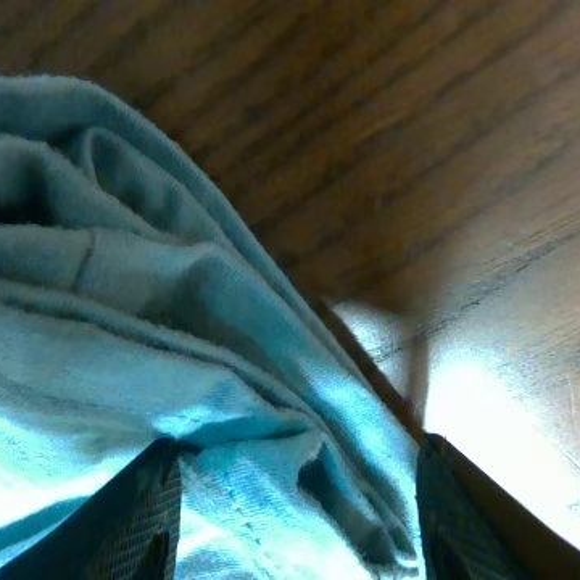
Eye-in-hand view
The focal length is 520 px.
[INFO] gripper move toward the thin fabric @ (47, 314) (m; use signs: + is left and down and forward): 0.035, -0.036, -0.006
